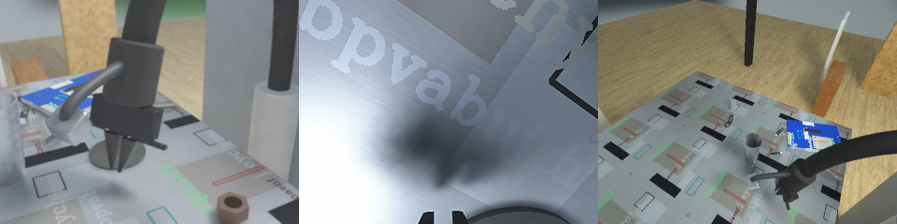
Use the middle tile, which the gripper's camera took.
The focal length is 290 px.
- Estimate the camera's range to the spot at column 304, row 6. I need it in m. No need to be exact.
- 0.10 m
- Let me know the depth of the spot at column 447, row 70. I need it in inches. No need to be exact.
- 4 in
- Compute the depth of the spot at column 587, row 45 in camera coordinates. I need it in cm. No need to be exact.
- 11 cm
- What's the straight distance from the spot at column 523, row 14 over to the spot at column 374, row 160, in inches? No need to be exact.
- 3 in
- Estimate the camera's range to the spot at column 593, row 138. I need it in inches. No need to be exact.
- 5 in
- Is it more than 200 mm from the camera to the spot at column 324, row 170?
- No
